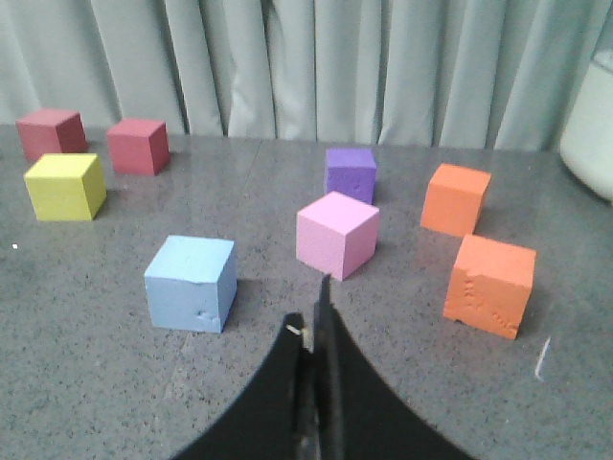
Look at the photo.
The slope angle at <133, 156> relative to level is 88°.
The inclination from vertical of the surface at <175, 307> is 2°.
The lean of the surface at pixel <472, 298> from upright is 2°.
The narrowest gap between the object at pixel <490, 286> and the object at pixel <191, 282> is 189 millimeters.
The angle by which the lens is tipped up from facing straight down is 57°.
